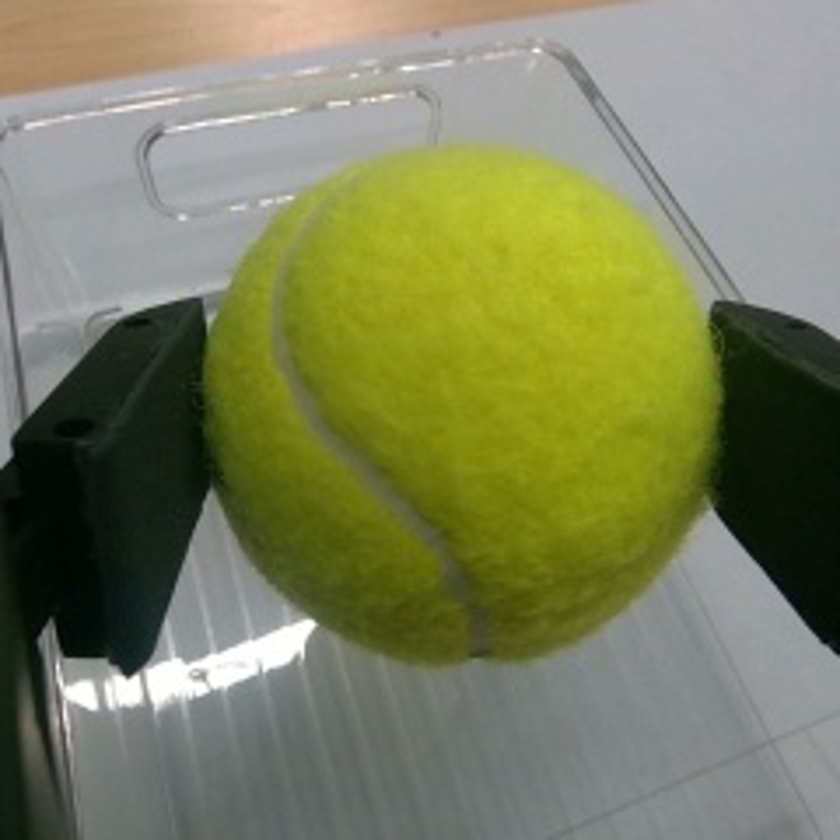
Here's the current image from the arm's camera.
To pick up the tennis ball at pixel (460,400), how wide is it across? 0.066 metres.
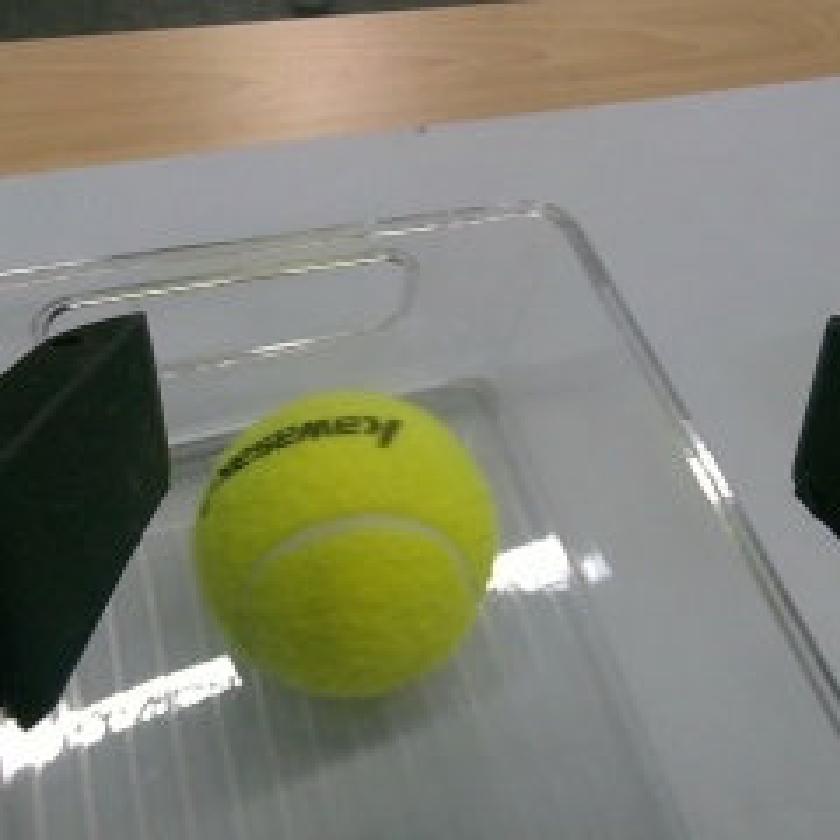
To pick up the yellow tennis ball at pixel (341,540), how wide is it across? 0.062 metres.
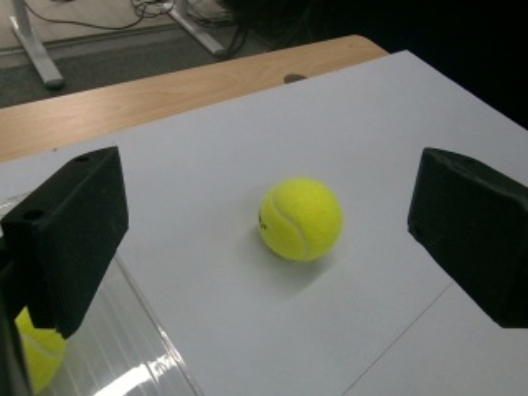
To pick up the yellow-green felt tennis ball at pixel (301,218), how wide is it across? 0.064 metres.
